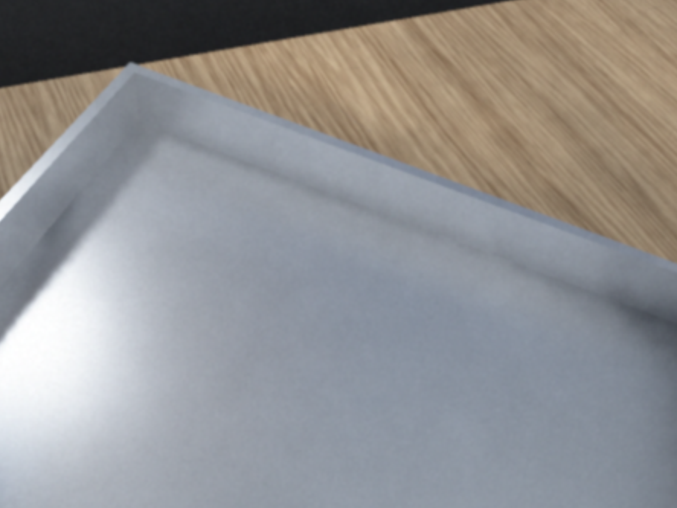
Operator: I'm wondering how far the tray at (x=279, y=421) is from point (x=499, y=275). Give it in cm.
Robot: about 11.3 cm
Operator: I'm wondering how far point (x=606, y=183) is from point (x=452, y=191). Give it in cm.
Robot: about 11.0 cm
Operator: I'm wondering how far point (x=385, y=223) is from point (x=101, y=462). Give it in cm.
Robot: about 14.5 cm
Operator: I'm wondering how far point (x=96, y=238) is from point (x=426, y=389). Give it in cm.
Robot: about 13.6 cm
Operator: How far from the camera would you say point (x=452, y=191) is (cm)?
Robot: about 25.7 cm
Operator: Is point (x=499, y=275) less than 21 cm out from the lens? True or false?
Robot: false
